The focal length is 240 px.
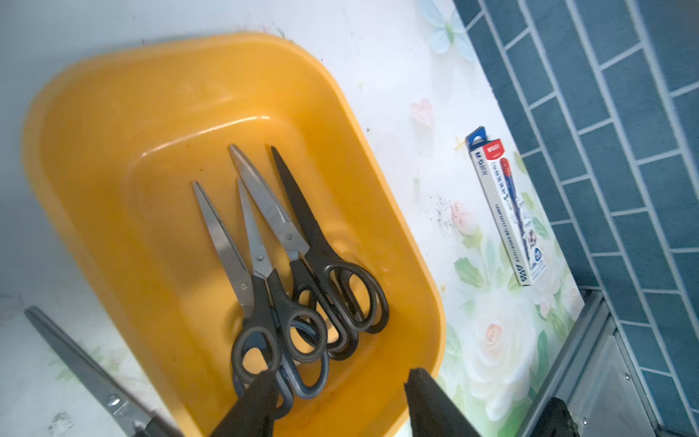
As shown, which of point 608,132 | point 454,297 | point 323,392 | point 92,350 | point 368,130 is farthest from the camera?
point 608,132

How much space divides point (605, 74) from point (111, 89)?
492 mm

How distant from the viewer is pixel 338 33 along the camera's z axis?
24.9cm

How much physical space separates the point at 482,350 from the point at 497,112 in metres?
0.309

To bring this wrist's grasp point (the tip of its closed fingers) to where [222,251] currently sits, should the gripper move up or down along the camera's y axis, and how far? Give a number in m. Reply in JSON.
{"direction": "up", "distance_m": 0.038}

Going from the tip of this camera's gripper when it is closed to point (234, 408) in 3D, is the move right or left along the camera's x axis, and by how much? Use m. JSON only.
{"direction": "left", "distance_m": 0.032}

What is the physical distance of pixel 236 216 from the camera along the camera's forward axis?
0.185 metres

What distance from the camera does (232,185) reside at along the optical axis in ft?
0.610

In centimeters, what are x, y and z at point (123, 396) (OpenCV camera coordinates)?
(-13.4, 9.4, 14.9)

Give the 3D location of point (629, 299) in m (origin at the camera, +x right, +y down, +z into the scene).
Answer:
(0.473, 0.102, 0.400)

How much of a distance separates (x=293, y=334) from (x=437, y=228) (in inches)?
7.36

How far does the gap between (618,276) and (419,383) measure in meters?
0.532

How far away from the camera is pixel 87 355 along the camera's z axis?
145 mm

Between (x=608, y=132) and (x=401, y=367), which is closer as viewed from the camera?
(x=401, y=367)

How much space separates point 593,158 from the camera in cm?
35.1

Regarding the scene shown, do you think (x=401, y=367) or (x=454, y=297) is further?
(x=454, y=297)

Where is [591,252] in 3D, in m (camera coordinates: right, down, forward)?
(0.420, 0.030, 0.410)

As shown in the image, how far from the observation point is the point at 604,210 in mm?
372

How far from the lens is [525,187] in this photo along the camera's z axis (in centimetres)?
36.2

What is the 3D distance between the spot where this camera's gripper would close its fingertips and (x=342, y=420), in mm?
110

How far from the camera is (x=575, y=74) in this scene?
324 millimetres

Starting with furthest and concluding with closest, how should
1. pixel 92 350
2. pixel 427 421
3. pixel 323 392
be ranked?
pixel 323 392, pixel 92 350, pixel 427 421

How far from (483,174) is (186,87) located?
0.318m

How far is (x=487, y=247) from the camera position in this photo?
31.0cm

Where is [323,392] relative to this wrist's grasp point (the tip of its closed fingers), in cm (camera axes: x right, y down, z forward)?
(-1.5, 7.0, 10.1)

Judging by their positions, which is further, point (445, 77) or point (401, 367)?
point (445, 77)

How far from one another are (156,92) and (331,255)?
5.66 inches
